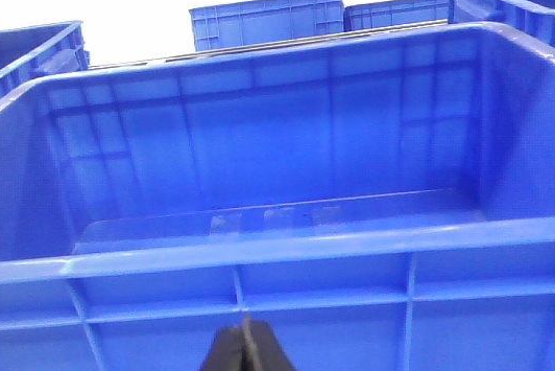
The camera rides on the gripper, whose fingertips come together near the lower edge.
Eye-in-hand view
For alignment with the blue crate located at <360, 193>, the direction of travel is right.
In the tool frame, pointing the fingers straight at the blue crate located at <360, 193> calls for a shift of 126 mm to the right and 81 mm down.
